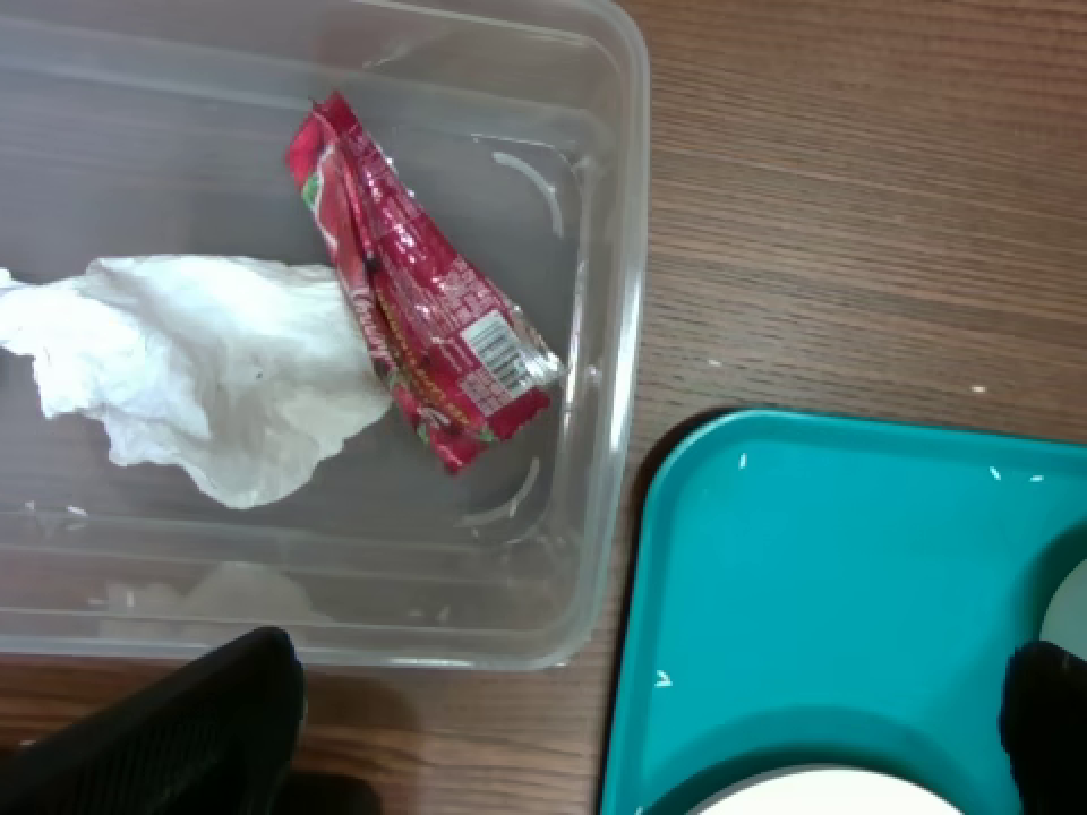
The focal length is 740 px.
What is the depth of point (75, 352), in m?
0.235
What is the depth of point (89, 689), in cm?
28.4
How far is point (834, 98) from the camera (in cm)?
31.1
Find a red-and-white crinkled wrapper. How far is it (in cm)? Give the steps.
Pixel: (467, 365)
Edges: (292, 143), (515, 431)
Size in the image = √((515 − 292)² + (431 − 143)²) = 364 px
Real size ≈ 13.3 cm
Distance from the camera = focal length × real size ÷ size in the image = 740 × 13.3 ÷ 364 = 27.0 cm
